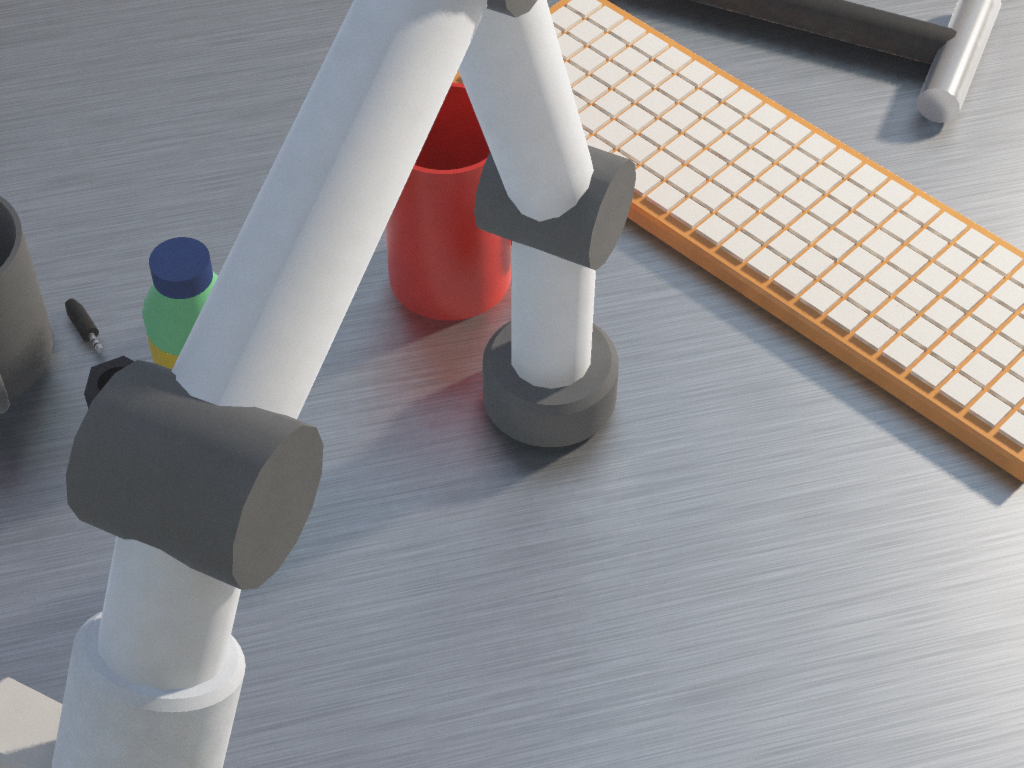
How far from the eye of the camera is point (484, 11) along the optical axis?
2.117 ft

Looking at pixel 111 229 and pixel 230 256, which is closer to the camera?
pixel 230 256

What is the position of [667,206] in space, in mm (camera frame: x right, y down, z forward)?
(91, -103, 1064)

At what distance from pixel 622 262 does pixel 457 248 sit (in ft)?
0.390

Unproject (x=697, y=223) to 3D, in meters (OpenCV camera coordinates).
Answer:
(0.107, -0.093, 1.058)

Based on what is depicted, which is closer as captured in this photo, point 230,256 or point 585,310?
point 230,256

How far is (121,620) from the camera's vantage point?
1.912 ft

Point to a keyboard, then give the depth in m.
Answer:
(808,227), 1.054 m

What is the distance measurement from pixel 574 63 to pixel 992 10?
10.72 inches

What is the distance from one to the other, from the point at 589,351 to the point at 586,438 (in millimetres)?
50

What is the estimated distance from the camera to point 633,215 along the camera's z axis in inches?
42.29

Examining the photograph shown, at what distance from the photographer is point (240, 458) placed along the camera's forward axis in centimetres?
54.6

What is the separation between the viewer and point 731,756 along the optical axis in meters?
0.860

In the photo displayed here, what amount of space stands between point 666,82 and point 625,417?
253mm

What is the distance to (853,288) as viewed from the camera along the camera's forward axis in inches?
40.49

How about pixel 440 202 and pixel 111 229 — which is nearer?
pixel 440 202

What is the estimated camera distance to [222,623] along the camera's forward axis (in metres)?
0.590

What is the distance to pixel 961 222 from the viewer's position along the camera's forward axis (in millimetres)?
1057
